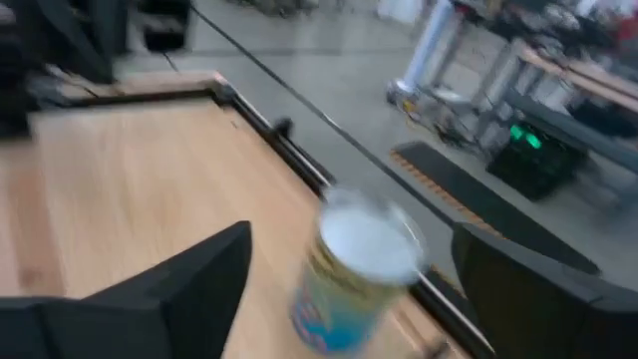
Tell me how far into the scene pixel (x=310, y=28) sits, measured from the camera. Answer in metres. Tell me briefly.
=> The range from the camera to pixel (x=310, y=28) is 4.45 m.
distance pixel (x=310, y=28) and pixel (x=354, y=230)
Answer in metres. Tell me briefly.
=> The distance from pixel (x=310, y=28) to pixel (x=354, y=230) is 4.77 m.
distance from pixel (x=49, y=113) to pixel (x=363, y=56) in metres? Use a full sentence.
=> Taking depth into account, pixel (x=49, y=113) and pixel (x=363, y=56) are 4.01 m apart.
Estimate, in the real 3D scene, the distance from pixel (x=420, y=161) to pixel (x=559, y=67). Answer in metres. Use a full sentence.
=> Measured point to point, pixel (x=420, y=161) and pixel (x=559, y=67) are 1.37 m apart.
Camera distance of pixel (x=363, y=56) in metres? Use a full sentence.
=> The distance from the camera to pixel (x=363, y=56) comes out to 4.12 m.
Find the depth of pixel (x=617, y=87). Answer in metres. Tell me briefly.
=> Looking through the camera, pixel (x=617, y=87) is about 2.35 m away.
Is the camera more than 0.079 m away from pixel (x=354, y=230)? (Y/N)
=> Y
